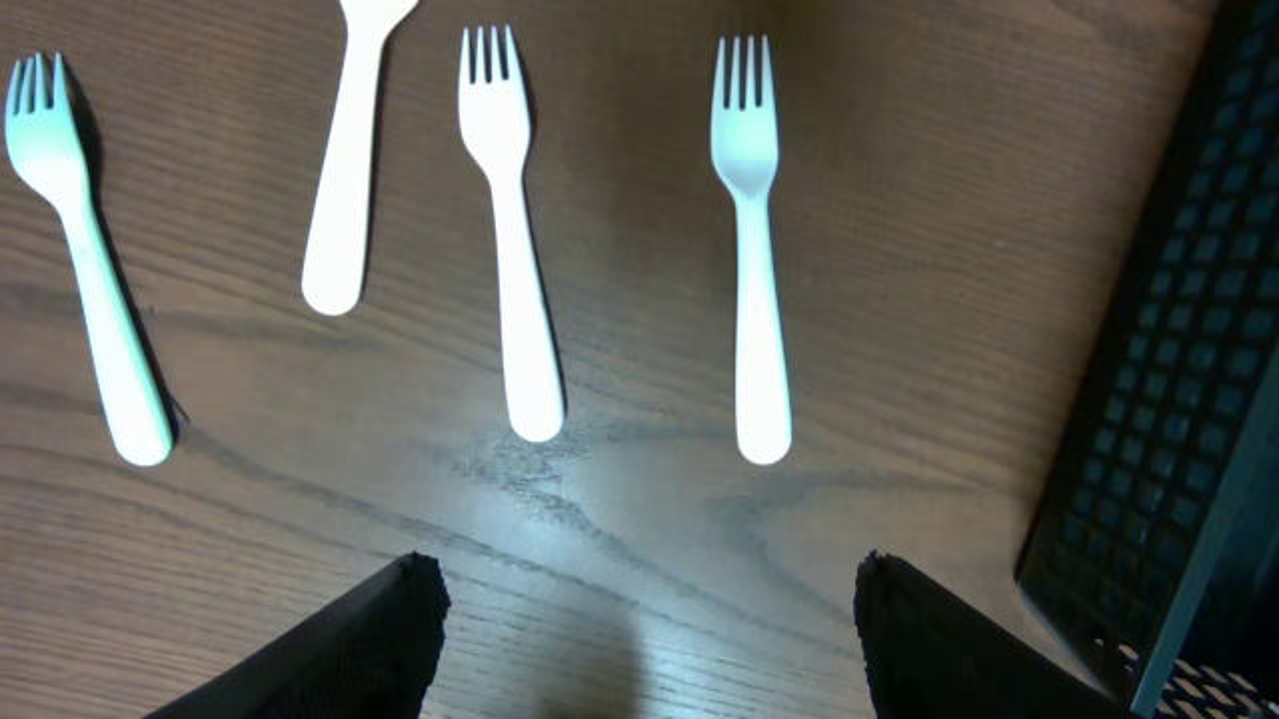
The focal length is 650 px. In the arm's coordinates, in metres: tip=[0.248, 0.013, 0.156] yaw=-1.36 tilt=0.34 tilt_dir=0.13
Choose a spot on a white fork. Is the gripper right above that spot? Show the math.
White fork: at (42, 140)
Where the gripper would land: (631, 397)
Gap right in the picture ≈ -0.217 m
Gap up in the picture ≈ 0.096 m
Picture right, in the arm's axes = (cos(yaw), sin(yaw)) = (cos(-1.36), sin(-1.36)) = (0.209, -0.978)
Picture up, in the arm's axes = (-sin(yaw), cos(yaw)) = (0.978, 0.209)
Move = gap right · picture right + gap up · picture up = -0.217 · (0.209, -0.978) + 0.096 · (0.978, 0.209) = (0.049, 0.232) m
Goal = tip + move = (0.248, 0.013) + (0.049, 0.232) = (0.297, 0.245) m
Length of the move = √(0.049² + 0.232²) = 0.237 m
Lined up (within 0.02 m)? 0.237 ≥ 0.02, so no
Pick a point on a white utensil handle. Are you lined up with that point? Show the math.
White utensil handle: at (762, 356)
Where the gripper would land: (631, 397)
Gap right in the picture ≈ 0.052 m
Gap up in the picture ≈ 0.018 m
Picture right, in the arm's axes = (cos(yaw), sin(yaw)) = (cos(-1.36), sin(-1.36)) = (0.209, -0.978)
Picture up, in the arm's axes = (-sin(yaw), cos(yaw)) = (0.978, 0.209)
Move = gap right · picture right + gap up · picture up = 0.052 · (0.209, -0.978) + 0.018 · (0.978, 0.209) = (0.028, -0.047) m
Goal = tip + move = (0.248, 0.013) + (0.028, -0.047) = (0.276, -0.034) m
Length of the move = √(0.028² + (-0.047)²) = 0.055 m
Lined up (within 0.02 m)? 0.055 ≥ 0.02, so no
